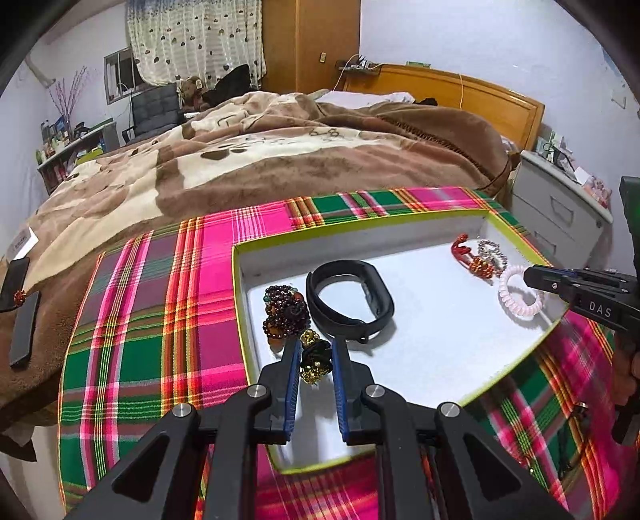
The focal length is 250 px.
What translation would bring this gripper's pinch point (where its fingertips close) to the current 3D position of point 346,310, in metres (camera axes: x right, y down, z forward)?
(0.021, -0.013, 0.043)

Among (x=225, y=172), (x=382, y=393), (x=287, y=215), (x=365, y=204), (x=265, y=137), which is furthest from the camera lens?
(x=265, y=137)

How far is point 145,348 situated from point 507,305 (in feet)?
0.978

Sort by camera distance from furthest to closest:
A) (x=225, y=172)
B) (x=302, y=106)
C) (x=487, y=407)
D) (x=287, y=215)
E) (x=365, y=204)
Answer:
(x=302, y=106) → (x=225, y=172) → (x=365, y=204) → (x=287, y=215) → (x=487, y=407)

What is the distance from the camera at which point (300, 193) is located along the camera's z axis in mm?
428

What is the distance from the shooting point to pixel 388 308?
0.498 ft

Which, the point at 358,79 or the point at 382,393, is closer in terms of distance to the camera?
the point at 382,393

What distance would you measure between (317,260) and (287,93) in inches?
78.55

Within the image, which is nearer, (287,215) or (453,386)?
(453,386)

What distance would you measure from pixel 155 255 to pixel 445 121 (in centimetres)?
91.7

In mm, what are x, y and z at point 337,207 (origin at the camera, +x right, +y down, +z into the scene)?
(23, -83, 273)

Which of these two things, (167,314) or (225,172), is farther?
(225,172)

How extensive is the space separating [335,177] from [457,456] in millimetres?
516

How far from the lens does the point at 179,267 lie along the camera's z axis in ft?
0.664

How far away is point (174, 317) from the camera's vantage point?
0.165 m

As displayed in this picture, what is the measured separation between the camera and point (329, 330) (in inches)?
5.98

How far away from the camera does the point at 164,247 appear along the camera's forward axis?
22.2 cm

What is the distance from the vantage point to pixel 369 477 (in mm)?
96

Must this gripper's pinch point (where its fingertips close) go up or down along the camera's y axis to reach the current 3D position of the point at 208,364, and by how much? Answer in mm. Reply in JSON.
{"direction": "down", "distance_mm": 20}

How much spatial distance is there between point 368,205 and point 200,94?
2.222 meters

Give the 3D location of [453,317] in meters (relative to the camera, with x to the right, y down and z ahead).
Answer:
(0.106, 0.030, 0.168)

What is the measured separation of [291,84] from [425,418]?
6.803ft

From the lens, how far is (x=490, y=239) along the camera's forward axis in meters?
0.239

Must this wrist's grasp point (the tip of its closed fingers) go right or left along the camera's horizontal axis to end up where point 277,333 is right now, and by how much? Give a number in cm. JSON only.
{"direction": "left", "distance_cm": 2.4}

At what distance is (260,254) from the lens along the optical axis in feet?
0.599

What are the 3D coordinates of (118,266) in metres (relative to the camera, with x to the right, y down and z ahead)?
(-0.213, -0.014, 0.200)

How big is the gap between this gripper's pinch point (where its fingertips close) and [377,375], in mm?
44
